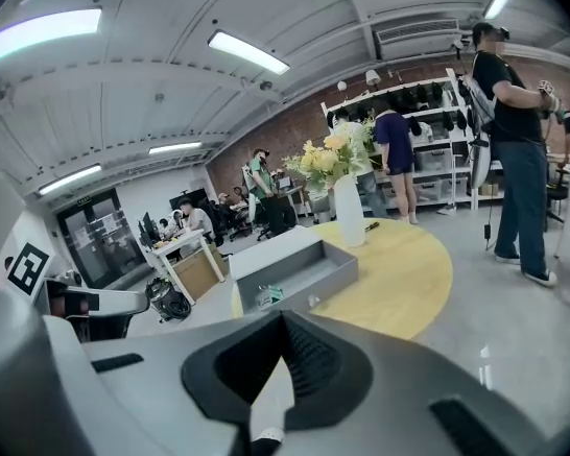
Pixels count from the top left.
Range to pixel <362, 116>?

194 centimetres.

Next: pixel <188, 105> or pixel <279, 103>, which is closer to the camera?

Pixel <188, 105>.

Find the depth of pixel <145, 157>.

306 centimetres.

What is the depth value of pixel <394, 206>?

212 centimetres.

